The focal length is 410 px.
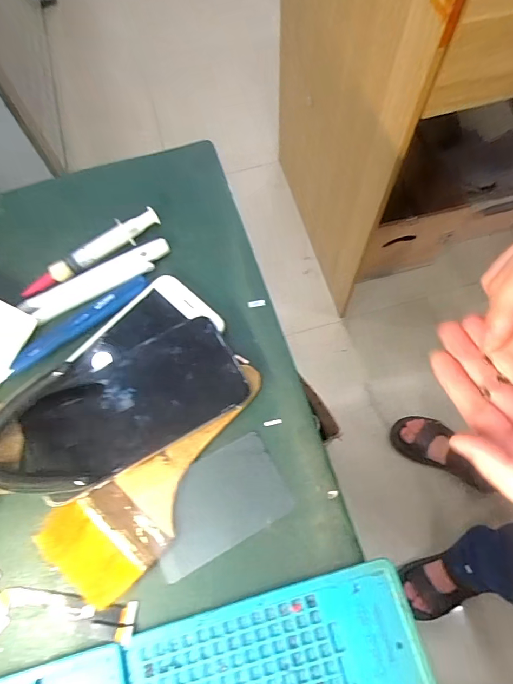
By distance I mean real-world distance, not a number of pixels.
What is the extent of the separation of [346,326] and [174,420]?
3.002 feet

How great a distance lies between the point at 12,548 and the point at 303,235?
3.644 feet

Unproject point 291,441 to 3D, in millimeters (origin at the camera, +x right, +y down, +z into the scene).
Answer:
(23, 66, 268)

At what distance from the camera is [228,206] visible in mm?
343

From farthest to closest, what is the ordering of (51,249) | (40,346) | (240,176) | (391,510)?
(240,176)
(391,510)
(51,249)
(40,346)

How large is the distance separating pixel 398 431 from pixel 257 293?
79.4cm

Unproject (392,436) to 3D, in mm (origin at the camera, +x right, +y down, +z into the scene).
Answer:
(325, 226, 974)

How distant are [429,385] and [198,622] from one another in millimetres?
945

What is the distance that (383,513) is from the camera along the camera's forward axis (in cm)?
96.0

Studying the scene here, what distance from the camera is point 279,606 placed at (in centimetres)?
23.1

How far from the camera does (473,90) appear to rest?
523mm

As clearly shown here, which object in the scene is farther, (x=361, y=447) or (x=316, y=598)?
(x=361, y=447)

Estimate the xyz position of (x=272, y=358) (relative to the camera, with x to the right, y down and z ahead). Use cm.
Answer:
(1.1, 1.2, 28.6)

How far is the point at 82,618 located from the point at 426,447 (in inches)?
34.12

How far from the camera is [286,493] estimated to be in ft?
0.837

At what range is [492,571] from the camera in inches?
32.57

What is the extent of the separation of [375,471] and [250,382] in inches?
32.48

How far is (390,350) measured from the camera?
1.090 meters

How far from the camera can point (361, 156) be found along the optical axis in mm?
748

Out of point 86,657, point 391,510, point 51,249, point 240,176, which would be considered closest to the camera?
point 86,657

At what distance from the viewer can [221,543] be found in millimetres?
245

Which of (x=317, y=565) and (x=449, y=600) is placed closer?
(x=317, y=565)

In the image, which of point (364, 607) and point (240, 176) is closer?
point (364, 607)
